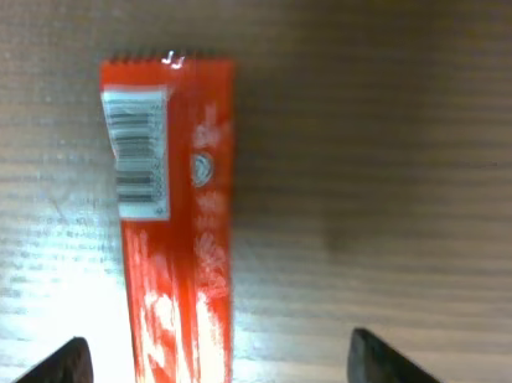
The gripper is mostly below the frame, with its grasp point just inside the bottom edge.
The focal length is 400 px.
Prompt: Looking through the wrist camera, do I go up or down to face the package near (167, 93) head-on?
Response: up

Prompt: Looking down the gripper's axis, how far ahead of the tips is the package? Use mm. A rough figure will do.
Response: 22

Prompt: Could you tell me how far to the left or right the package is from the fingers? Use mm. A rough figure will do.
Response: left: 10

